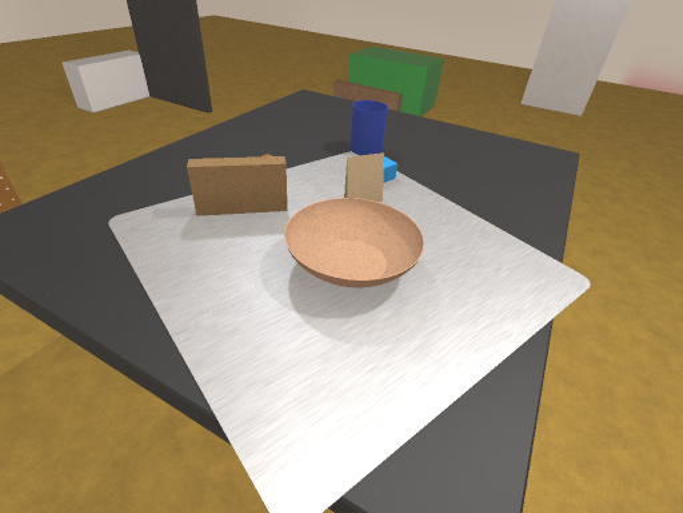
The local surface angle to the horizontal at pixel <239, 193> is 90°.
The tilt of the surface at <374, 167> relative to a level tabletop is 78°.
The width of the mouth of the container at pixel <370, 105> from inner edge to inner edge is 0.053 metres.
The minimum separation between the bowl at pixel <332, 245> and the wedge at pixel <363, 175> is 0.050 metres.
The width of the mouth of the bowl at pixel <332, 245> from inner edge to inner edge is 0.138 metres.
